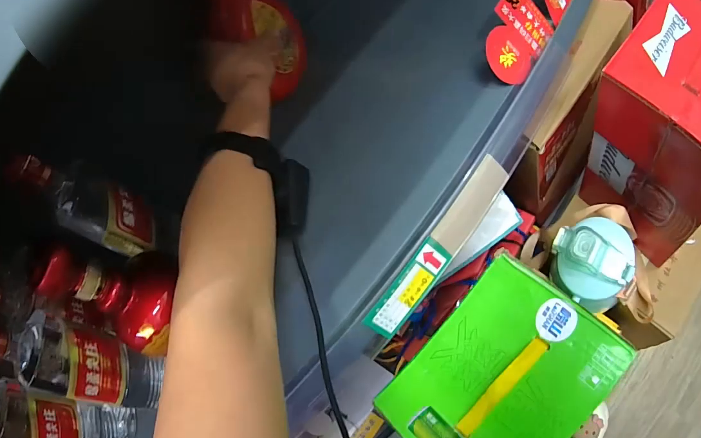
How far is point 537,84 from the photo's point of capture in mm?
378

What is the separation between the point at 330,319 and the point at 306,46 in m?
0.358

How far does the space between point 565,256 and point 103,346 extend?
475 mm

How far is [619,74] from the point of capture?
0.982 feet

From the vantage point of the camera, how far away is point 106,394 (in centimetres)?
32.4

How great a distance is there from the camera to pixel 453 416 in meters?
0.336

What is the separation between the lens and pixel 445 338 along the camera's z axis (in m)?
0.369

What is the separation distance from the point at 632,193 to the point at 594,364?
23.8cm

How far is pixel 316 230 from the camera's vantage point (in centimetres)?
40.6

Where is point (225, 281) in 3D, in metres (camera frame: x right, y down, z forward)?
(-0.077, 0.040, 0.238)

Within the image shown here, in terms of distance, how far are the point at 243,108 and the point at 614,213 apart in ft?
1.309

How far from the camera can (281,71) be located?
0.470m

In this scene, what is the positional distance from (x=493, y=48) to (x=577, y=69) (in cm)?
18.2

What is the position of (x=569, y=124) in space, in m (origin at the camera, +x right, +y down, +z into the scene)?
(0.293, -0.117, 0.460)

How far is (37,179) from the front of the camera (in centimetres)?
29.6

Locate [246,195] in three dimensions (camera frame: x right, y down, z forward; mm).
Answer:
(-78, -17, 290)

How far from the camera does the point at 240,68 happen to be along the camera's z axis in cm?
35.6
